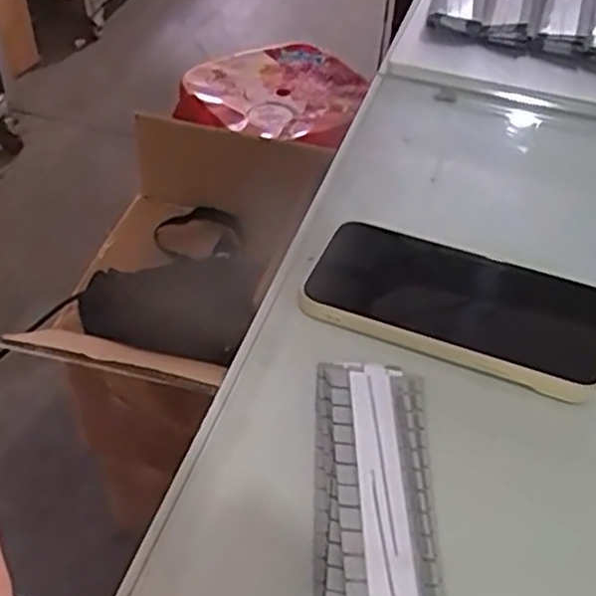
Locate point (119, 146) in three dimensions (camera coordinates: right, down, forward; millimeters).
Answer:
(-498, -423, 2042)

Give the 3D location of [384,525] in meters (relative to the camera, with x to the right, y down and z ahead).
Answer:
(0.036, 0.095, 0.303)

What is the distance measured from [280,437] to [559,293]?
179mm

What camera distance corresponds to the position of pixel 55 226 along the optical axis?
187.2 centimetres

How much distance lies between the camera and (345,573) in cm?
28.5

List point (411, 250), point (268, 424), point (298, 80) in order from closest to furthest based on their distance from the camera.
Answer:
point (268, 424)
point (411, 250)
point (298, 80)

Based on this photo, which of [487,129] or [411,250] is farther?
[487,129]

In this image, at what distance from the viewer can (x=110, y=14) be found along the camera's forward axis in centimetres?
244.9

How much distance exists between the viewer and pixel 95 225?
1.902 m

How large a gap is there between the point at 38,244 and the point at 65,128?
377 mm

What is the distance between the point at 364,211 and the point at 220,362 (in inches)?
14.36

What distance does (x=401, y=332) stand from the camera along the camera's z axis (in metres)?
0.378

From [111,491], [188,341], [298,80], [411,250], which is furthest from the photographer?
[298,80]

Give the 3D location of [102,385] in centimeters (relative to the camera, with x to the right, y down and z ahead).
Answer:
(-22.8, 10.3, 84.9)

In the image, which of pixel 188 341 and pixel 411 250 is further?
pixel 188 341

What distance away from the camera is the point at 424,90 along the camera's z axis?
56.7 centimetres

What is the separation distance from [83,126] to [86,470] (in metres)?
1.264

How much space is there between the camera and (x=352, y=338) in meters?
0.389

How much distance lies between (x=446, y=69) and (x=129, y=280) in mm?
426

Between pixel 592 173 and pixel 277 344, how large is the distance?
0.328m

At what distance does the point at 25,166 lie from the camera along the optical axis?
1.918 m

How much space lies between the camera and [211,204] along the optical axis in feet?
3.119

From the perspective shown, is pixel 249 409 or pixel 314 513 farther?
pixel 249 409
